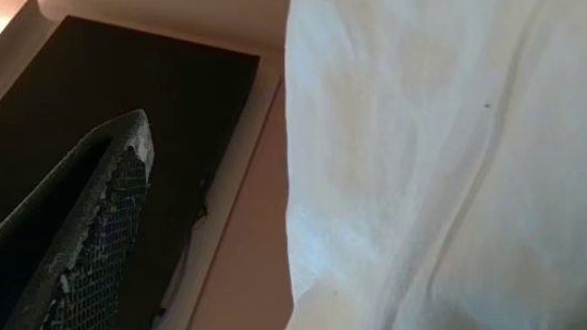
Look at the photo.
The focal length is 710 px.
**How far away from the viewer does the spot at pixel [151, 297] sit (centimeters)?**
About 190.5 cm.

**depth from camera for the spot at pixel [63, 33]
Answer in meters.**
About 2.007 m.

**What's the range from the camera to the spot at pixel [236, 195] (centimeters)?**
About 207.7 cm.

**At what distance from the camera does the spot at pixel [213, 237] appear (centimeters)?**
About 200.8 cm.

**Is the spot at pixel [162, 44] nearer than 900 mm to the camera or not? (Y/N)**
N.

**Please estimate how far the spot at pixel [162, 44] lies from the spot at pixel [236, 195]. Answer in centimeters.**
About 47.4 cm.

